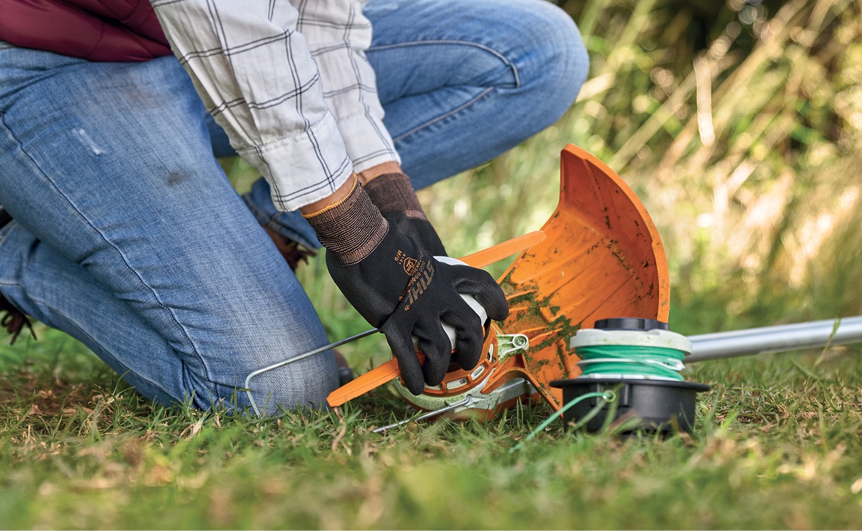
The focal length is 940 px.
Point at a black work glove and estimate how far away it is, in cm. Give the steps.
Pixel: (406, 289)
Opposite edges: (323, 210), (478, 360)
Apparent size = sqrt((478 - 323)^2 + (360 - 210)^2) = 216 px
Physical size: about 23.2 cm
Distance = focal length * physical size / apparent size = 940 * 23.2 / 216 = 101.0 cm
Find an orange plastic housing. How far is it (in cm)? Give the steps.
Pixel: (560, 284)
Opposite edges: (423, 408), (643, 206)
Apparent size = sqrt((643 - 423)^2 + (408 - 206)^2) = 299 px
Physical size: about 35.4 cm
Distance = focal length * physical size / apparent size = 940 * 35.4 / 299 = 111.3 cm
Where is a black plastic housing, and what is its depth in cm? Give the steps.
Pixel: (635, 402)
Opposite edges: (551, 385), (694, 405)
Apparent size = sqrt((694 - 551)^2 + (405 - 385)^2) = 144 px
Physical size: about 13.9 cm
Distance = focal length * physical size / apparent size = 940 * 13.9 / 144 = 90.7 cm
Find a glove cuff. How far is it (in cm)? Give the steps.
Pixel: (350, 226)
Opposite edges: (326, 247), (374, 206)
Apparent size = sqrt((374 - 326)^2 + (247 - 206)^2) = 63 px
Physical size: about 6.8 cm
Distance = focal length * physical size / apparent size = 940 * 6.8 / 63 = 101.5 cm
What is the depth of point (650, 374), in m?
0.92
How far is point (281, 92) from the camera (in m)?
0.97
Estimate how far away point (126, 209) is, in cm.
110.8
